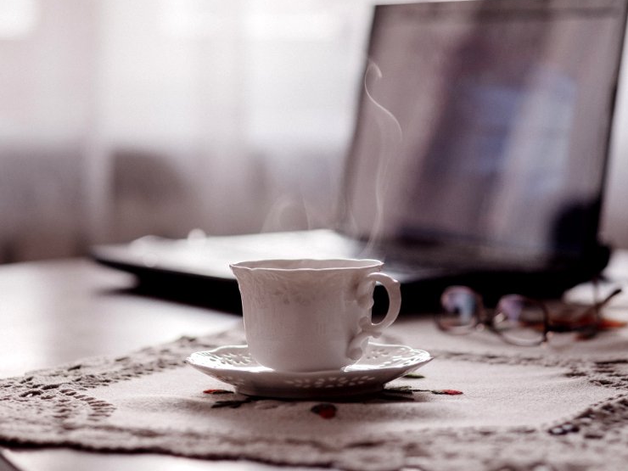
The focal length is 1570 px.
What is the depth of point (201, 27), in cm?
202.3
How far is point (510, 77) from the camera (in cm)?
135.7
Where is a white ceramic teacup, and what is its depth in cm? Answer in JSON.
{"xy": [311, 311], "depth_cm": 91.9}
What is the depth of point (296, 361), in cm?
91.9
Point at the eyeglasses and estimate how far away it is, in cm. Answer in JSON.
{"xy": [517, 316], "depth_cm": 116.8}
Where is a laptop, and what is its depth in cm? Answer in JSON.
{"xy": [452, 158], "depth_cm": 139.9}
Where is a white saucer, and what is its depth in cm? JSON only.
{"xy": [310, 382], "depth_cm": 90.1}
